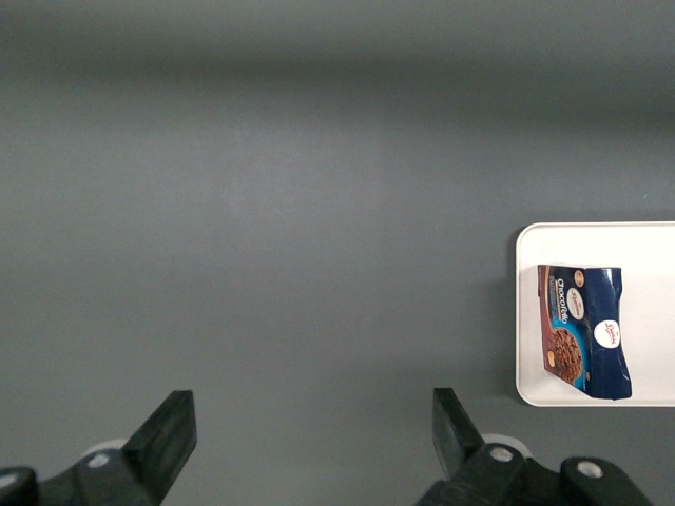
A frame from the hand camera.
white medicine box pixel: No white medicine box in view
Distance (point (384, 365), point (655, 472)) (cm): 35.3
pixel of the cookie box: (585, 331)
